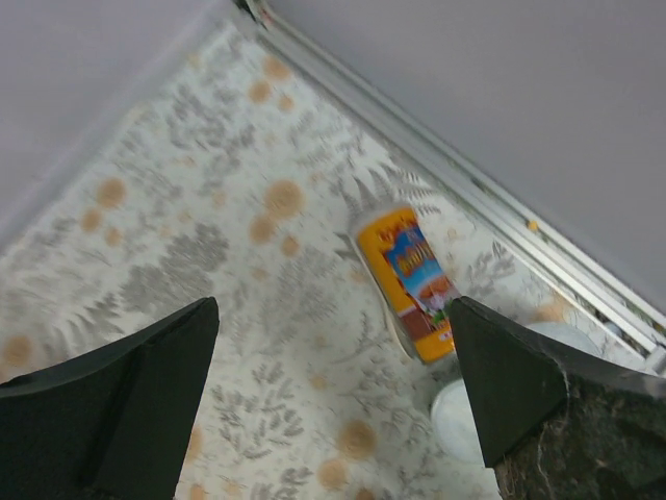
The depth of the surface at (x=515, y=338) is 101 millimeters.
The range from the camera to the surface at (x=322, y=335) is 426 millimeters.
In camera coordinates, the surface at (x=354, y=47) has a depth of 469 millimeters.
